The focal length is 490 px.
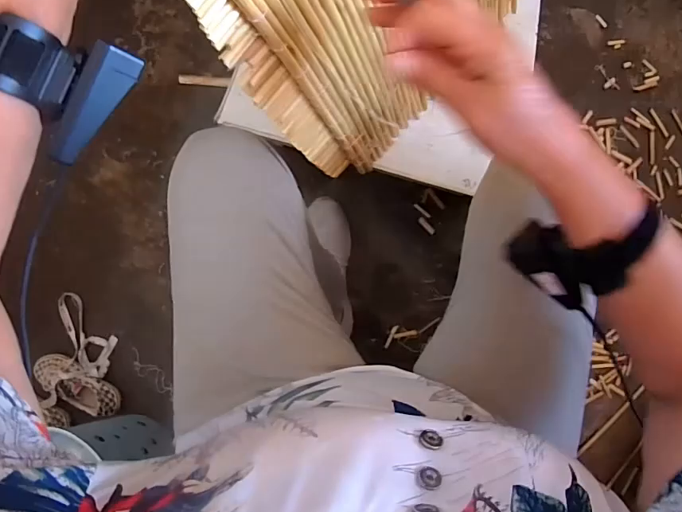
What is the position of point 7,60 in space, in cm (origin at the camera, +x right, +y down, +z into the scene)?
(-14.5, -8.6, 16.7)

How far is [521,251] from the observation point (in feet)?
1.064

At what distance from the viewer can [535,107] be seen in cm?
23.4

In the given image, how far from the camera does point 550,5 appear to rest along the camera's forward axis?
867mm

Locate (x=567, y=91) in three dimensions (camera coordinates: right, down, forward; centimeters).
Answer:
(45.6, -29.4, 84.2)

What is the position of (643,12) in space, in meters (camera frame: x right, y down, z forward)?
(0.705, -0.481, 0.827)

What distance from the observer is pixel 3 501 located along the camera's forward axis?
0.143 metres

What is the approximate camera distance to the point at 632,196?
24.5 cm

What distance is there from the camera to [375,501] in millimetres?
224

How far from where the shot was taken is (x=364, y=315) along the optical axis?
874 millimetres

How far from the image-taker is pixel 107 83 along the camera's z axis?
212 mm

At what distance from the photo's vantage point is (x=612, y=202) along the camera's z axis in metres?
0.243

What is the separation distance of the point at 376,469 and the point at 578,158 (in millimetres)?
192

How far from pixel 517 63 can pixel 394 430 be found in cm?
20.6
